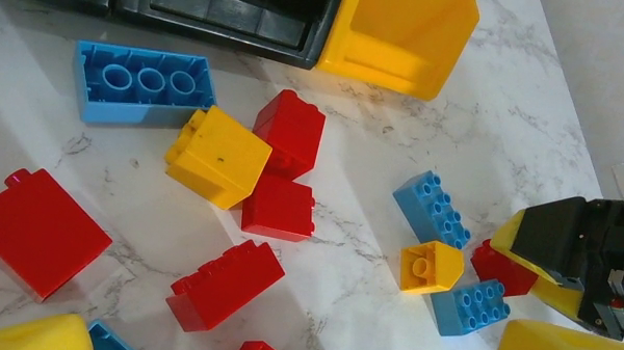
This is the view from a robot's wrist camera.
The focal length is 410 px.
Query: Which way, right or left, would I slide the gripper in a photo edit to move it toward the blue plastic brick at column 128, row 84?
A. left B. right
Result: A
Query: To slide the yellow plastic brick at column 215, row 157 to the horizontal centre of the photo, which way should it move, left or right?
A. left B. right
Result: B
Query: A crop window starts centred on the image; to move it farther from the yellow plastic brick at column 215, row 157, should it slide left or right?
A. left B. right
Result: B
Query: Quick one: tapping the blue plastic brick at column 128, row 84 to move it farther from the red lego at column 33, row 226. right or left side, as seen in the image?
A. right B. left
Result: B
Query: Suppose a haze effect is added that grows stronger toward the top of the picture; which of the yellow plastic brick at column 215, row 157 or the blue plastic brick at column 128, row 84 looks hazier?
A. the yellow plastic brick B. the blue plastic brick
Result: B
